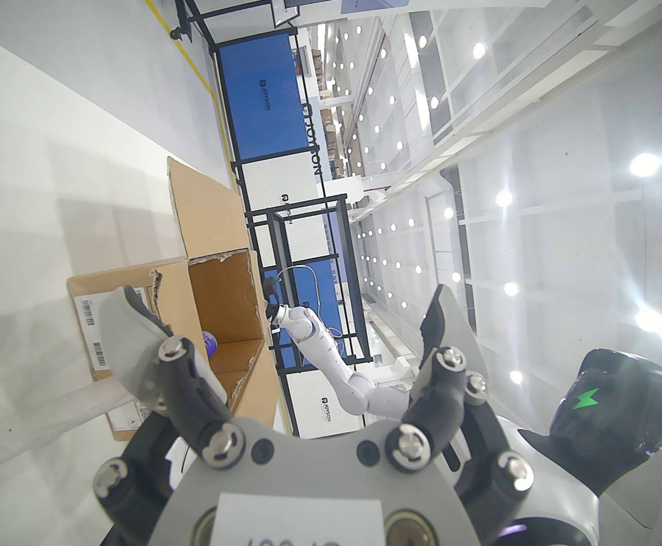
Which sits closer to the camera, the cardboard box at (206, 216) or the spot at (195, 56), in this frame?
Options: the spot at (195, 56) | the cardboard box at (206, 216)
the cardboard box at (206, 216)

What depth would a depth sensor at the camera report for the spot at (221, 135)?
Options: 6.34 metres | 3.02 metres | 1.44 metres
3.02 metres

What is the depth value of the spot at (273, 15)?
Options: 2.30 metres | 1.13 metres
2.30 metres

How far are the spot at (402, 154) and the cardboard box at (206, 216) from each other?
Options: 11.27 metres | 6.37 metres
6.37 metres

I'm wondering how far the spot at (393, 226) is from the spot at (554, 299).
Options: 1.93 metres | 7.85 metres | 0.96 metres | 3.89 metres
3.89 metres

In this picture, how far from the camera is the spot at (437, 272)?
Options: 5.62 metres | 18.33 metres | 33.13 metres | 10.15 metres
5.62 metres

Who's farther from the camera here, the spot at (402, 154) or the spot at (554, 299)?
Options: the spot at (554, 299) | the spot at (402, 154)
the spot at (402, 154)

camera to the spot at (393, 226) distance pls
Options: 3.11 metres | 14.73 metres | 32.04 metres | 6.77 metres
6.77 metres

